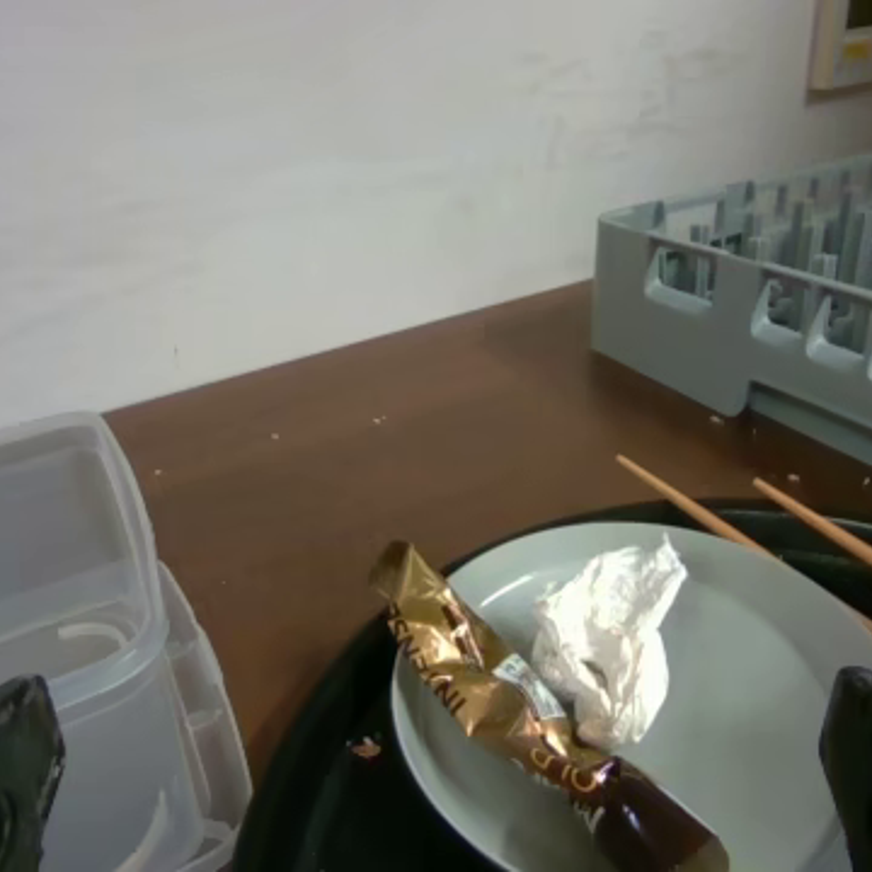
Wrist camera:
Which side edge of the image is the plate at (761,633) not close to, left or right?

left

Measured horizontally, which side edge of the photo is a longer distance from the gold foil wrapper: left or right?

left

